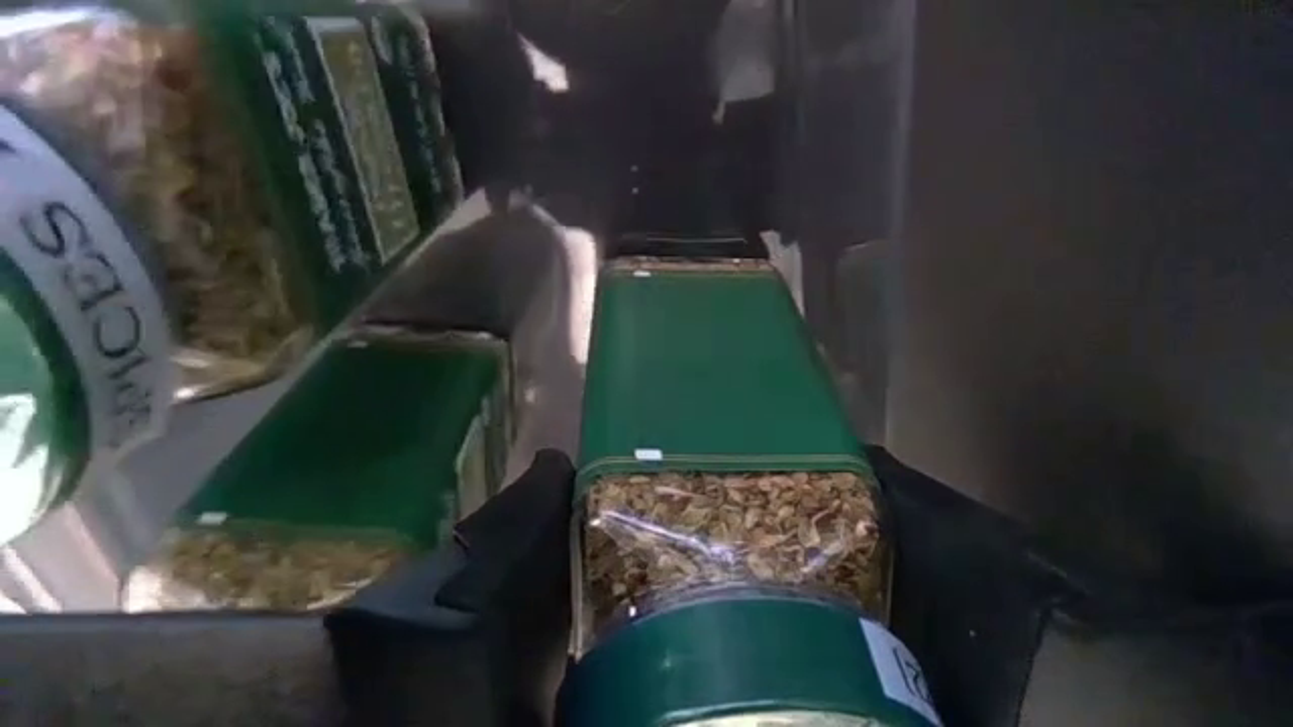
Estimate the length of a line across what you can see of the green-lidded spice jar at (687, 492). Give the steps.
Actual span: about 3.9 cm
Edges: (576, 492), (879, 492)
Span in pixels = 879 - 576 = 303 px
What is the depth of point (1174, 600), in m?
0.218
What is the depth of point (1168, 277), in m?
0.162
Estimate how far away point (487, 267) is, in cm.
16.0
